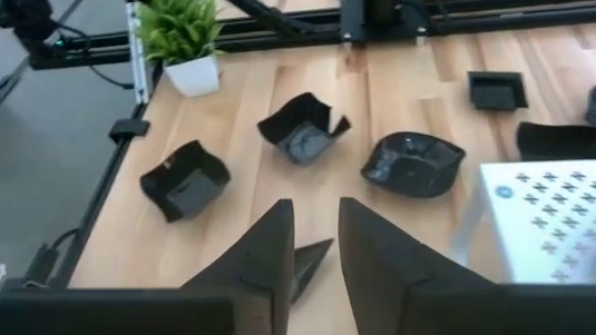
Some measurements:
| gripper tip distance to the square black dish located at (183, 184) | 32.4 cm |
